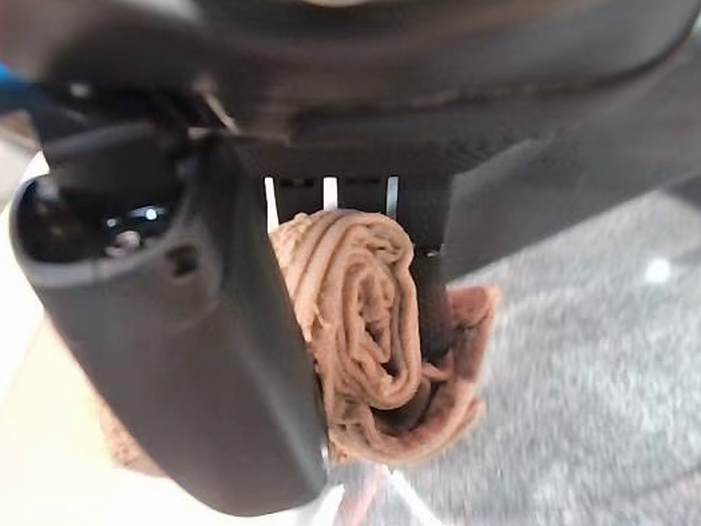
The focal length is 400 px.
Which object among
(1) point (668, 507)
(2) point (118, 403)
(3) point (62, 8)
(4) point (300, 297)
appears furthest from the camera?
(1) point (668, 507)

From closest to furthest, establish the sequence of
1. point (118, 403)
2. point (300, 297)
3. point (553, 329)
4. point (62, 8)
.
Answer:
point (62, 8), point (118, 403), point (300, 297), point (553, 329)

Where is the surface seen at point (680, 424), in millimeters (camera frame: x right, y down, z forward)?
(298, 147, 382)

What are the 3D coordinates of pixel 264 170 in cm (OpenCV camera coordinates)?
(-1.7, -1.8, 7.8)

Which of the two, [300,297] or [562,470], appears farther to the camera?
[562,470]

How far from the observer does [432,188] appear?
10.6 centimetres

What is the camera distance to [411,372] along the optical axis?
0.105m

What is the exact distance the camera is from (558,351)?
454mm

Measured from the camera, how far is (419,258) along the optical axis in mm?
114

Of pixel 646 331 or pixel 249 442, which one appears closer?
pixel 249 442

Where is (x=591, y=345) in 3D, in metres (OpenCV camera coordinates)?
(0.252, 0.088, 0.443)

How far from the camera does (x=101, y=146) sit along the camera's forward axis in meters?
0.054

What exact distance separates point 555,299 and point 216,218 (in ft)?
1.620

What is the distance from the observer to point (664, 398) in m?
0.396

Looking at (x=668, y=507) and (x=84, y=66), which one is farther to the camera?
(x=668, y=507)

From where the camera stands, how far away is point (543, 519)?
1.286 ft

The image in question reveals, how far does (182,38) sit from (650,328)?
50.4cm

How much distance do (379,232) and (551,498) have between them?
423 millimetres

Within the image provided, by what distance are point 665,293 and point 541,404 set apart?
0.166 m

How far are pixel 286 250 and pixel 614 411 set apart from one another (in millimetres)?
437

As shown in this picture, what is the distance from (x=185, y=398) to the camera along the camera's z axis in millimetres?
69

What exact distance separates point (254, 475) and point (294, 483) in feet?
0.033

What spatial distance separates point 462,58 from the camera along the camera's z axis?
5.1 cm
